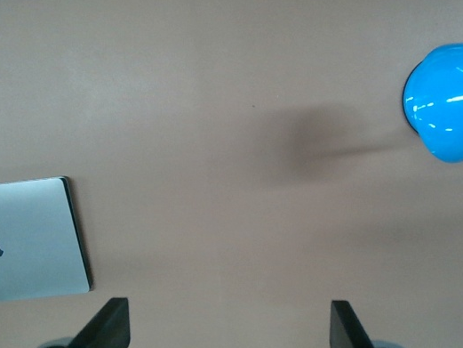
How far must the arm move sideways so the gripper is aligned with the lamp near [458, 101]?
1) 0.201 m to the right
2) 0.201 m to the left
1) 0.201 m to the right
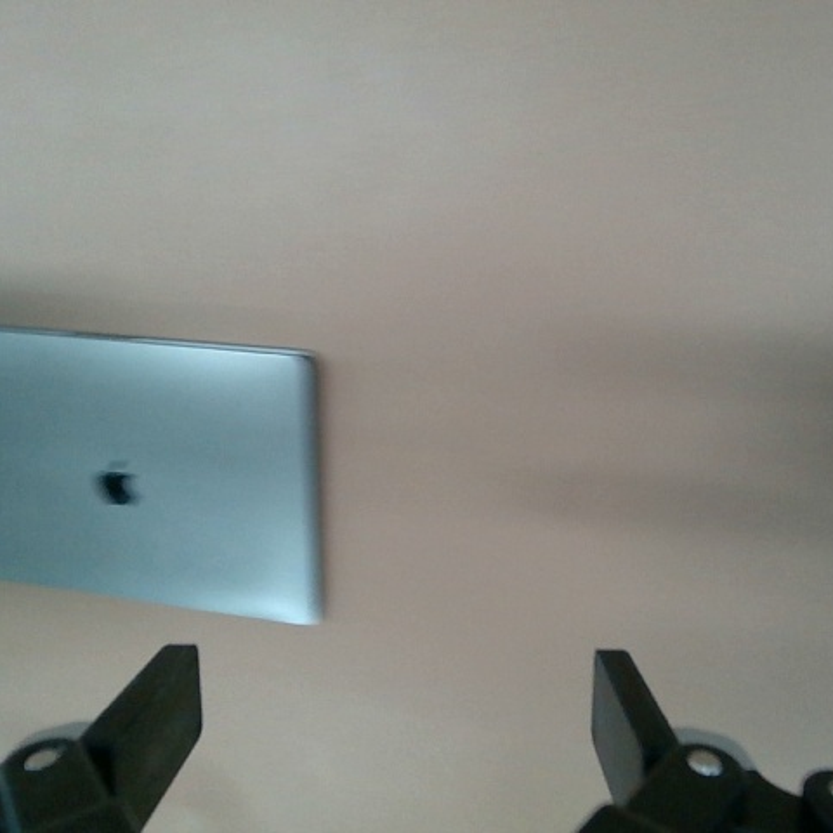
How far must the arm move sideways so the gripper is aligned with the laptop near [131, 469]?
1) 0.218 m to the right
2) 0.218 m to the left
2) 0.218 m to the left
